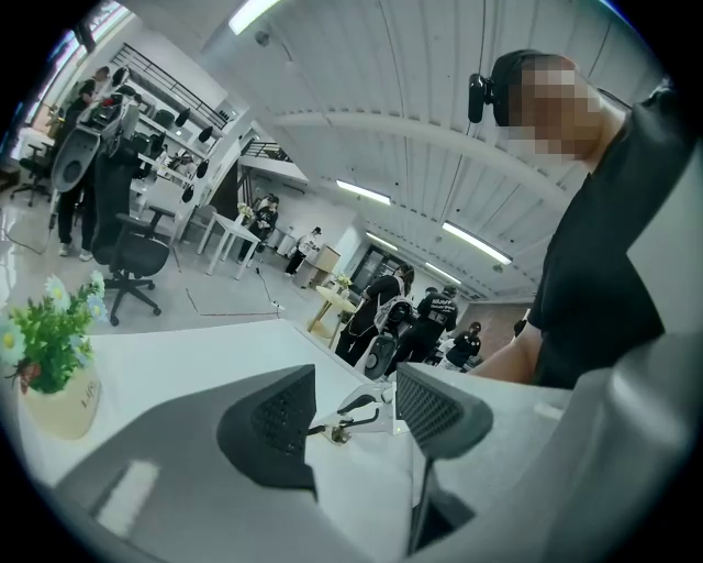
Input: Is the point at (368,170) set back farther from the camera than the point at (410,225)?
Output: no
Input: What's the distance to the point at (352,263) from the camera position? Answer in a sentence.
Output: Along the camera's viewing axis, the point at (352,263) is 4.42m out.
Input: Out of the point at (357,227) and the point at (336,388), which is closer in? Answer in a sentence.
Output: Between the point at (357,227) and the point at (336,388), the one more in the foreground is the point at (336,388).
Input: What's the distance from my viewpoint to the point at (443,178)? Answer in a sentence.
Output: Looking through the camera, the point at (443,178) is about 1.92m away.
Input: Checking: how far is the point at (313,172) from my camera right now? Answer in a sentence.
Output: The estimated depth of the point at (313,172) from the camera is 3.75m.
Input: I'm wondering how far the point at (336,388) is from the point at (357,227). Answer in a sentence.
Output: The estimated distance from the point at (336,388) to the point at (357,227) is 4.27m.
